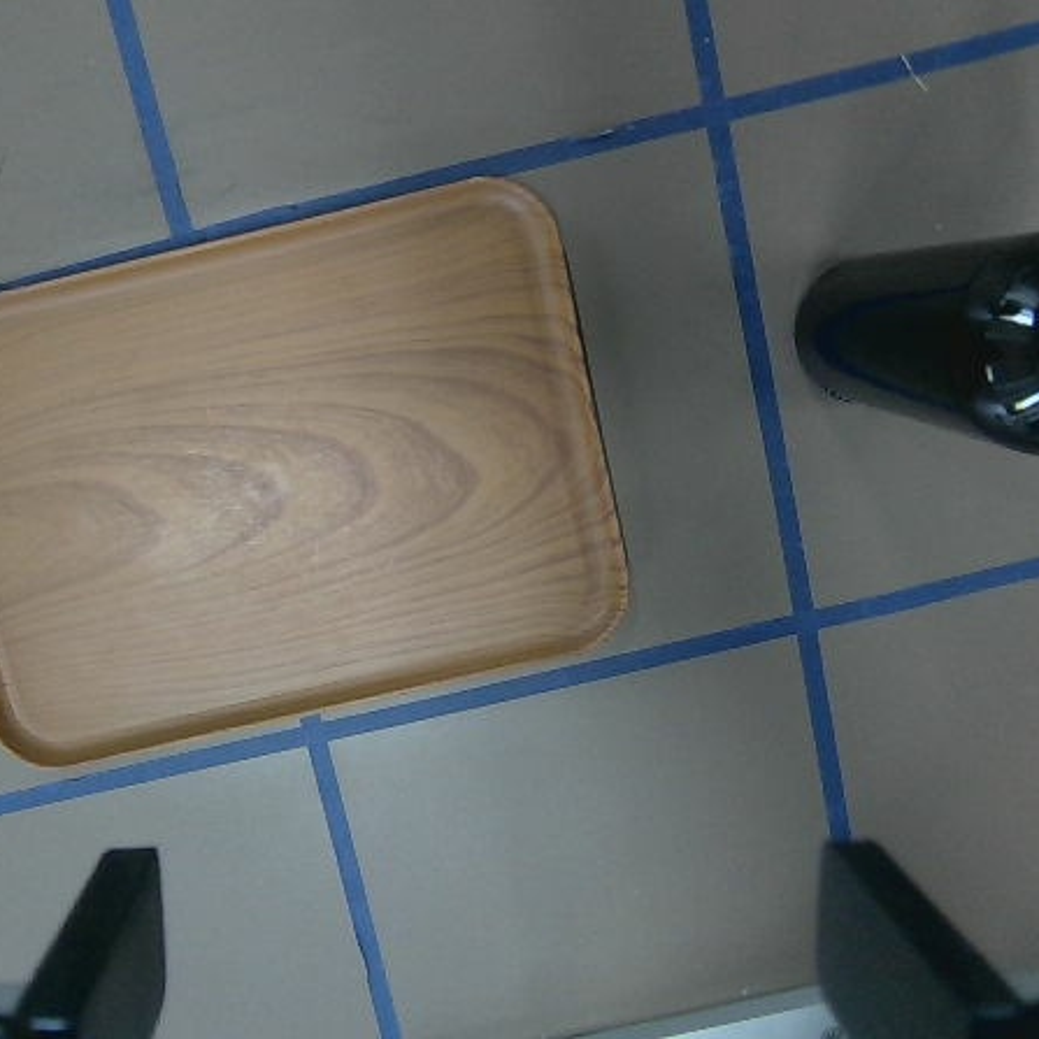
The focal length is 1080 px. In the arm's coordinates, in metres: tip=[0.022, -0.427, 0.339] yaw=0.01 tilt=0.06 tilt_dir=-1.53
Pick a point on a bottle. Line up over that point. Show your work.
Bottle: at (993, 340)
Spot straight below the gripper: (424, 486)
Error right in the picture ≈ 0.179 m
Error up in the picture ≈ 0.070 m
Picture right, in the arm's axes = (cos(yaw), sin(yaw)) = (cos(0.01), sin(0.01)) = (1.000, 0.010)
Picture up, in the arm's axes = (-sin(yaw), cos(yaw)) = (-0.010, 1.000)
Move = error right · picture right + error up · picture up = 0.179 · (1.000, 0.010) + 0.070 · (-0.010, 1.000) = (0.178, 0.072) m
Goal = tip + move = (0.022, -0.427) + (0.178, 0.072) = (0.200, -0.355) m
Distance to move = √(0.178² + 0.072²) = 0.192 m
Already lined up (within 0.02 m)? 0.192 ≥ 0.02, so no
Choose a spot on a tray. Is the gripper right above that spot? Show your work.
Tray: at (277, 470)
Spot straight below the gripper: (424, 486)
Error right in the picture ≈ -0.068 m
Error up in the picture ≈ 0.009 m
Picture right, in the arm's axes = (cos(yaw), sin(yaw)) = (cos(0.01), sin(0.01)) = (1.000, 0.010)
Picture up, in the arm's axes = (-sin(yaw), cos(yaw)) = (-0.010, 1.000)
Move = error right · picture right + error up · picture up = -0.068 · (1.000, 0.010) + 0.009 · (-0.010, 1.000) = (-0.068, 0.008) m
Goal = tip + move = (0.022, -0.427) + (-0.068, 0.008) = (-0.046, -0.419) m
Distance to move = √((-0.068)² + 0.008²) = 0.068 m
Lined up (within 0.02 m)? 0.068 ≥ 0.02, so no
